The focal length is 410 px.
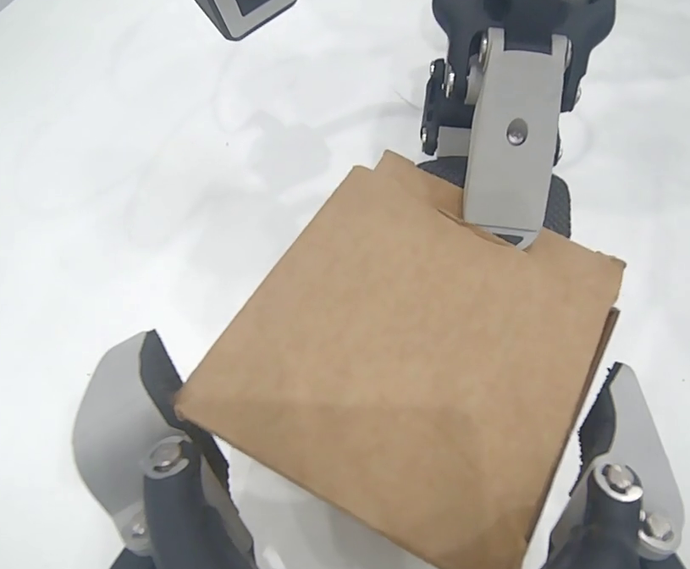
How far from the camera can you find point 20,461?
0.160 metres

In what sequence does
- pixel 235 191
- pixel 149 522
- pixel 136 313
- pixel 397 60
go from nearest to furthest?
pixel 149 522
pixel 136 313
pixel 235 191
pixel 397 60

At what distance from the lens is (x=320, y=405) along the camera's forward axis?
0.091 m

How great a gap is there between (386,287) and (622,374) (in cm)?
6.8

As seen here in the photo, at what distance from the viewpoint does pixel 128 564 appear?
0.076 m

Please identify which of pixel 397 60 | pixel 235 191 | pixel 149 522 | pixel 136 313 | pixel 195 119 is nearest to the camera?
pixel 149 522

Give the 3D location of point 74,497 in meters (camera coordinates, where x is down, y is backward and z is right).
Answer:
(0.081, -0.153, -0.105)

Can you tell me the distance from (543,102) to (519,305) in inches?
1.96

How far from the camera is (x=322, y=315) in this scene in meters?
0.104

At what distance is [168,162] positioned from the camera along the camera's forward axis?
9.44 inches

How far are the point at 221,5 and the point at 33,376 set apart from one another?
0.163m

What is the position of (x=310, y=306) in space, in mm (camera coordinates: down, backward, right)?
(6, -105, -9)

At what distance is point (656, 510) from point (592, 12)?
0.122 metres

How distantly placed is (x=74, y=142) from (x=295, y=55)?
0.142 metres

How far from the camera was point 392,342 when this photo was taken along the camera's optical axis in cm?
9.9

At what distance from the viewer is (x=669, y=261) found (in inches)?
8.25

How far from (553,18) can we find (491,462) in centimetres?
10.6

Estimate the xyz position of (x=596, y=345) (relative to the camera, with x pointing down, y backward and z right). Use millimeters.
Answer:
(15, -98, 66)

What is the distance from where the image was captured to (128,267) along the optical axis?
20.6 cm

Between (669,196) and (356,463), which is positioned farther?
(669,196)

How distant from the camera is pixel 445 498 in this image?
81 millimetres

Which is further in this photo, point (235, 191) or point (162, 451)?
point (235, 191)

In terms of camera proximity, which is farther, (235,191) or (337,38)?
(337,38)
